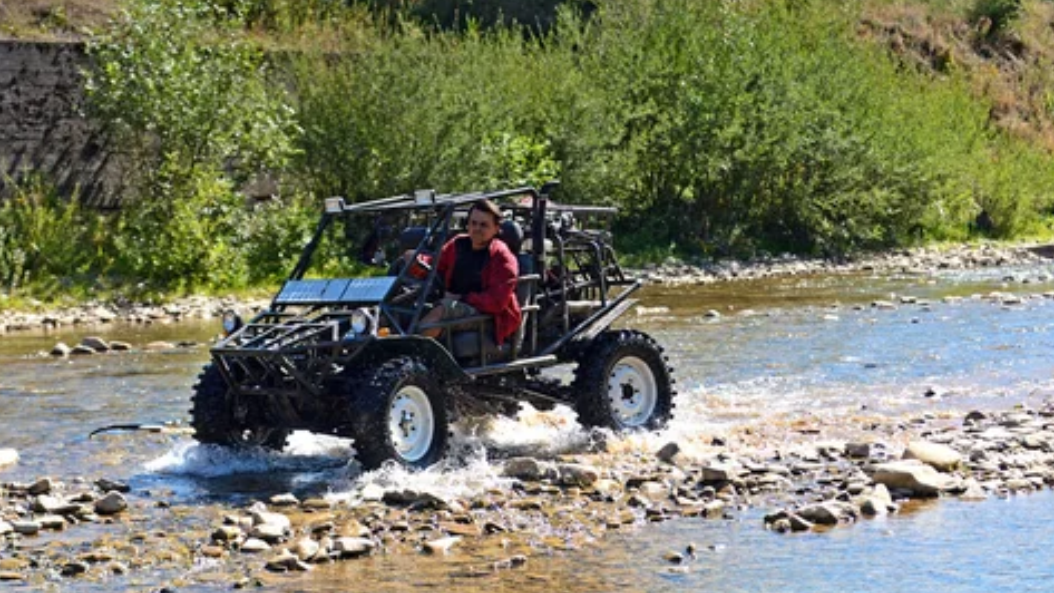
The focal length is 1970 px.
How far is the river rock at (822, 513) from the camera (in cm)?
1206.2
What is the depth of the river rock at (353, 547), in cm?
1152.3
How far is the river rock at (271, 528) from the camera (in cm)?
1198.4
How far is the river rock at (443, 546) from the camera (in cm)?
1160.2
